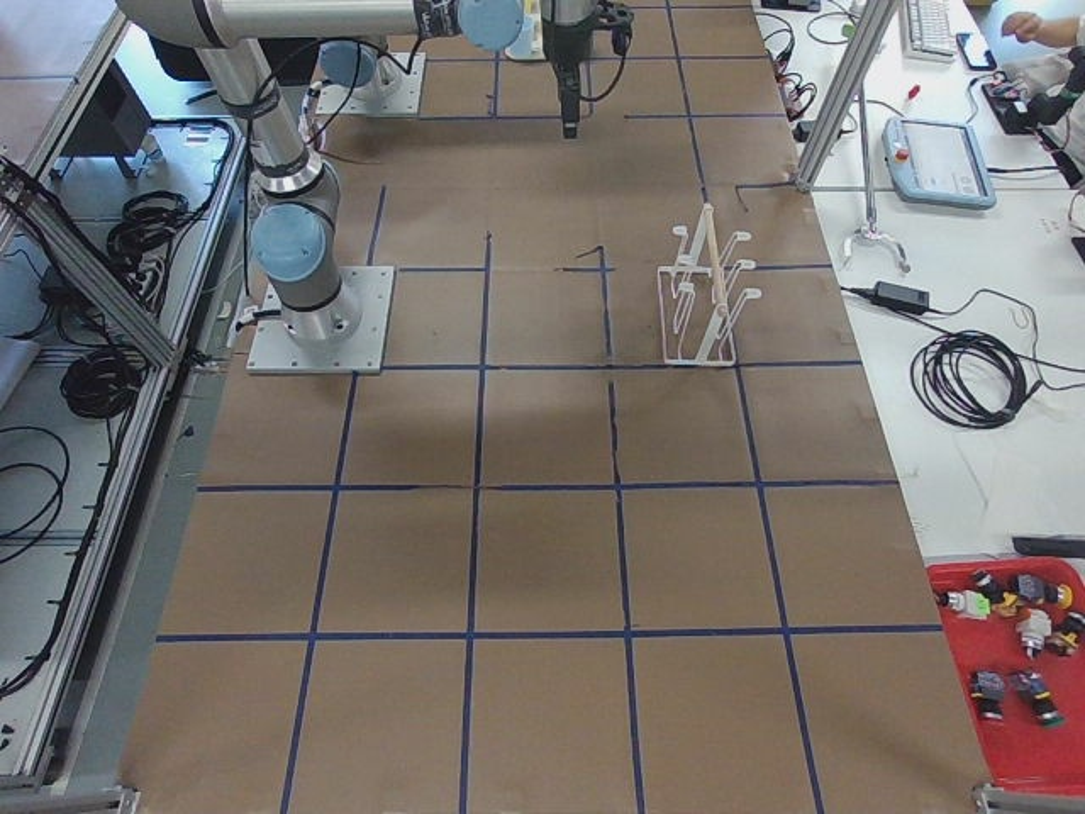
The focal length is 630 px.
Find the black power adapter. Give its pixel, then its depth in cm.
(887, 292), 133.8 cm
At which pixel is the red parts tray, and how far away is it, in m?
(1004, 616), 1.008 m
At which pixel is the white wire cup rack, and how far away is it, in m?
(702, 301), 1.234 m
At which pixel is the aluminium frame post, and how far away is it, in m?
(867, 36), 1.105 m
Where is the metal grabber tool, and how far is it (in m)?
(872, 231), 1.433 m
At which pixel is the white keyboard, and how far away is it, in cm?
(924, 36), 176.2 cm
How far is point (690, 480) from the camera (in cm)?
106.5
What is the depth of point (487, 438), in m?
1.11
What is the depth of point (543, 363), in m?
1.19
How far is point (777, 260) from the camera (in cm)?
130.1
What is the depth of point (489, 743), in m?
0.87
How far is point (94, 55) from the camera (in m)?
1.65
